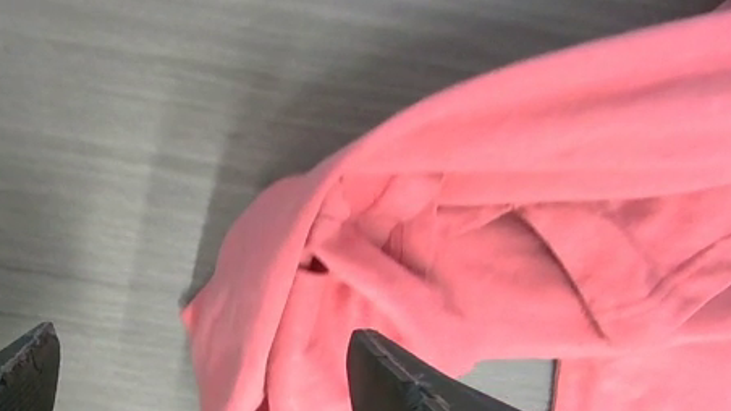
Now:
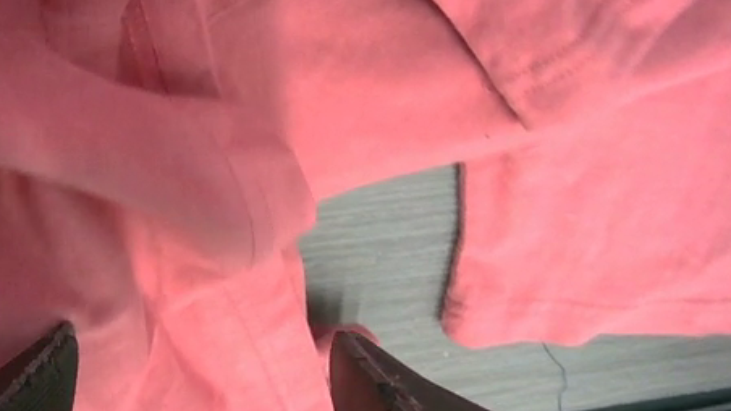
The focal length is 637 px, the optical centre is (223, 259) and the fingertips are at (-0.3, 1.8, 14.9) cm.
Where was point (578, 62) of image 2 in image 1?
[646, 309]
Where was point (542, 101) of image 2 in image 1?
[621, 329]
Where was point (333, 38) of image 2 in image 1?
[494, 264]
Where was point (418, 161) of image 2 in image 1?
[533, 349]
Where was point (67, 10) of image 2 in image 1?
[367, 220]
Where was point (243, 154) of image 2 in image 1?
[444, 313]
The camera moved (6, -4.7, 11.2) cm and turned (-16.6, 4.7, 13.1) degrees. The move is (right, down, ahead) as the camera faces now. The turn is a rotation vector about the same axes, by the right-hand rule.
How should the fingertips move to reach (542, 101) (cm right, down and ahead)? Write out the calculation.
In image 1: (621, 329)
Lens distortion: small
Corrected for the turn = (621, 329) rotated by (16.6, -4.7, -13.1) degrees = (547, 60)
Shift in y = 60 - 101 = -41 px
Pixels from centre = 60 - 259 = -199 px
Depth = (focal length * move down - pixels from centre * move ahead) / shift = (637 * (-4.7) - (-199) * 11.2) / (-41) = (-2993.9 - (-2228.8)) / (-41) = -765.1 / (-41) = 18.7 cm
Right of the camera = (x - centre x) * depth / focal length = (542 - 223) * 18.7 / 637 = 9.4 cm
Down from the camera = (y - centre y) * depth / focal length = (101 - 259) * 18.7 / 637 = -4.6 cm
From the fingertips = (right, down, depth) - fingertips = (9.4, -4.6, 18.7) - (-0.3, 1.8, 14.9) = (9.7, -6.4, 3.8) cm
If I closed now, would that point be between the fingertips? no
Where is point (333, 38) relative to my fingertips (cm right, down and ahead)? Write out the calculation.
In image 1: (494, 264)
Lens distortion: small
Corrected for the turn = (494, 264) rotated by (16.6, -4.7, -13.1) degrees = (420, 20)
Shift in x = 420 - 333 = 87 px
Pixels from centre = 420 - 223 = 197 px
Depth = (focal length * move right - pixels from centre * move ahead) / shift = (637 * 6 - 197 * 11.2) / 87 = (3822 - 2206.4) / 87 = 1615.6 / 87 = 18.6 cm
Right of the camera = (x - centre x) * depth / focal length = (333 - 223) * 18.6 / 637 = 3.2 cm
Down from the camera = (y - centre y) * depth / focal length = (38 - 259) * 18.6 / 637 = -6.5 cm
From the fingertips = (right, down, depth) - fingertips = (3.2, -6.5, 18.6) - (-0.3, 1.8, 14.9) = (3.5, -8.3, 3.7) cm
If I closed now, would that point be between the fingertips? no
